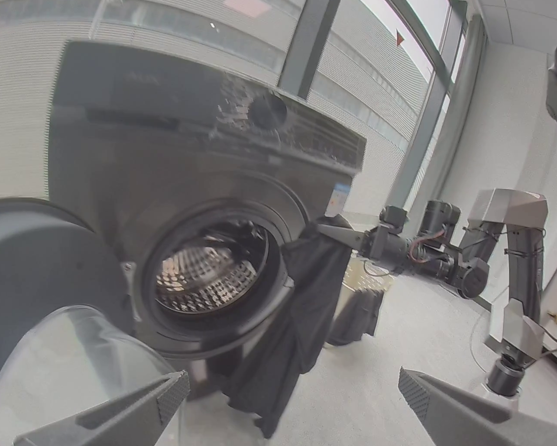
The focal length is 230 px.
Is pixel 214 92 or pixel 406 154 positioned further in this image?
pixel 406 154

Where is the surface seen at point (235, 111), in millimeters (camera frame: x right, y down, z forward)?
(-64, -166, 321)

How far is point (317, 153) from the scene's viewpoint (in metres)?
0.440

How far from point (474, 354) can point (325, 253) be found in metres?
1.696

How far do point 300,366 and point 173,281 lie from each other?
47.5 cm

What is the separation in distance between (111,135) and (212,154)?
0.142 meters

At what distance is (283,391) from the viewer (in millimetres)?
401

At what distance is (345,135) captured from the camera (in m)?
0.479

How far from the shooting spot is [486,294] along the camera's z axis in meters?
1.808

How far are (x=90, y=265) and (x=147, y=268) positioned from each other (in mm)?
172

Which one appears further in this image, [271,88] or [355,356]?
[355,356]

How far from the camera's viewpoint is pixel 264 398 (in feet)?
1.355

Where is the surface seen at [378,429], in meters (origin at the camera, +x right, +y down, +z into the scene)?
(0.367, 0.741, 0.559)

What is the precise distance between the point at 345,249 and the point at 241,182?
206 millimetres

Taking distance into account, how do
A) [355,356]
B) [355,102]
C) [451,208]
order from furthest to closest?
[355,102], [355,356], [451,208]

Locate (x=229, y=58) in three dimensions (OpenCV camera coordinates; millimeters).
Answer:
(-206, -698, 847)

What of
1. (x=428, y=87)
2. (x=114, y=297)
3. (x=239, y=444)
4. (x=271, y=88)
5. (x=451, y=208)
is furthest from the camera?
(x=428, y=87)

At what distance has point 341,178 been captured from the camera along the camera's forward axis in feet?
1.699

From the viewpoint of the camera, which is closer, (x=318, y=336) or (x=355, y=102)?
(x=318, y=336)

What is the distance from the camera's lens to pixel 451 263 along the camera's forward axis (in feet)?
0.977

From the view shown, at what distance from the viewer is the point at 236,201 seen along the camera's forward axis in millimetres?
399

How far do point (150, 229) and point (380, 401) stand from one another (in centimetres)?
100.8

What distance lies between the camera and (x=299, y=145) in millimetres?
407
